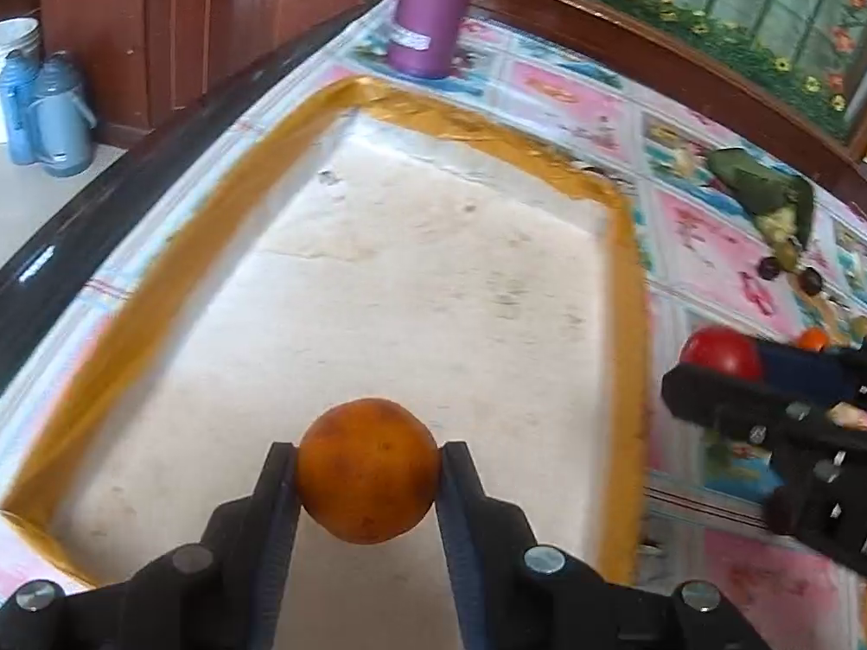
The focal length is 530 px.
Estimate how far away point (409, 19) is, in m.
0.40
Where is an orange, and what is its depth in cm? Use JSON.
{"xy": [366, 460], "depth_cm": 10.5}
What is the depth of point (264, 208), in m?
0.25
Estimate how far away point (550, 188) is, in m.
0.30
